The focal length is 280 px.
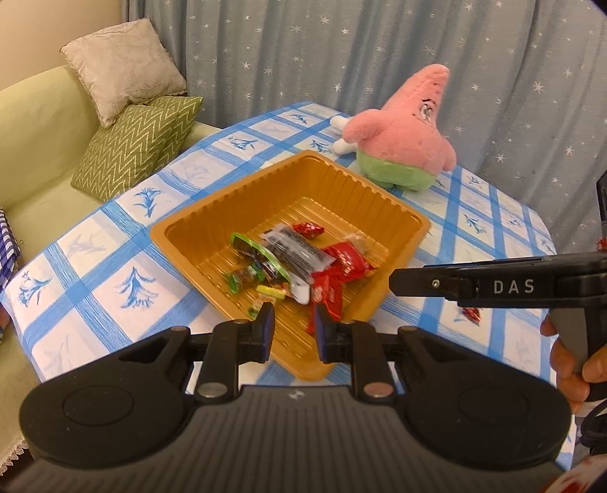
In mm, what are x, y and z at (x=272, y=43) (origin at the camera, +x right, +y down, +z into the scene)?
(-78, -637, 755)

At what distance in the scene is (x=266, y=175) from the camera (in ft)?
1.166

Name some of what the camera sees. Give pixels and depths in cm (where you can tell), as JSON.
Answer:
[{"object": "golden plastic tray", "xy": [213, 212], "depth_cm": 30.7}, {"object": "starred curtain", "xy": [342, 49], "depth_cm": 66.1}, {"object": "blue-checked tablecloth", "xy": [114, 243], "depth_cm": 31.2}, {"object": "green sofa", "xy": [34, 125]}]

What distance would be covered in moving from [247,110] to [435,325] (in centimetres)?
92.9

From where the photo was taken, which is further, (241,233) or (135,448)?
(241,233)

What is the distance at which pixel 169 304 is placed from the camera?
27.3cm

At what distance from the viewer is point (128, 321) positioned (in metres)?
0.249

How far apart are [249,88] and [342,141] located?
1.805 feet

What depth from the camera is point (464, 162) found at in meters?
0.649

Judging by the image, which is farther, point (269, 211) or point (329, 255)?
point (269, 211)

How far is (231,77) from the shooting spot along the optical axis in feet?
3.037

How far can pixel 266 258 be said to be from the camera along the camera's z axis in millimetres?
303

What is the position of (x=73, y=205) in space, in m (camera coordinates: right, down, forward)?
(-0.781, -0.122, 0.757)

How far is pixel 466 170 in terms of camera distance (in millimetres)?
655

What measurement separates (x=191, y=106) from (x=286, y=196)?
0.712 meters

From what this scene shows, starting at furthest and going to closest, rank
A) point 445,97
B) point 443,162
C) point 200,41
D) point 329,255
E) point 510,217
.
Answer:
point 200,41 → point 445,97 → point 510,217 → point 443,162 → point 329,255

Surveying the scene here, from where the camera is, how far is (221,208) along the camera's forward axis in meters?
0.315

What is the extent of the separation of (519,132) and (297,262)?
752mm
